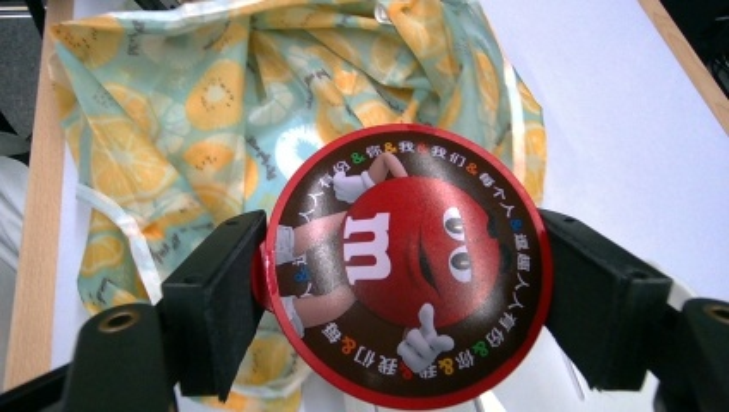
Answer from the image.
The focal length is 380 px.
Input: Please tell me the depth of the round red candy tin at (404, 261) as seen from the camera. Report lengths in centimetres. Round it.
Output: 8 cm.
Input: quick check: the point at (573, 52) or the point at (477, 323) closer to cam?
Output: The point at (477, 323).
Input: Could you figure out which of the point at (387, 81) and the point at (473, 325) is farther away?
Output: The point at (387, 81).
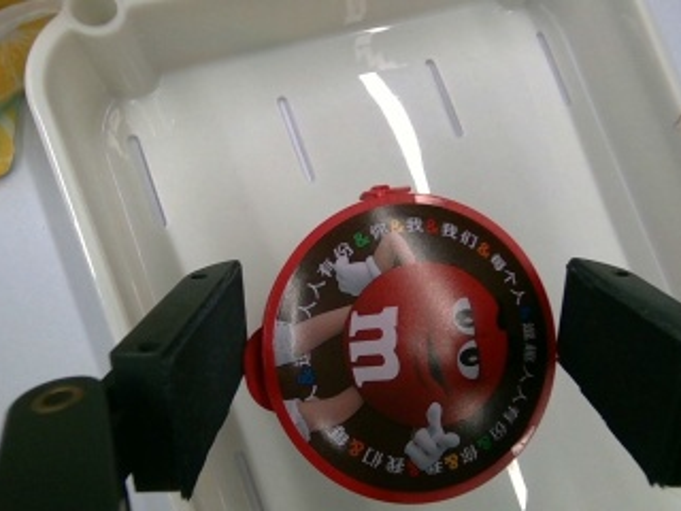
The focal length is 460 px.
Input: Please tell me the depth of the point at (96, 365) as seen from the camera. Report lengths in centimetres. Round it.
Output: 16 cm.
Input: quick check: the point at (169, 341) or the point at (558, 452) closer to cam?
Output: The point at (169, 341).
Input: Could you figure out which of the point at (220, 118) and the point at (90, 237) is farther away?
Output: The point at (220, 118).
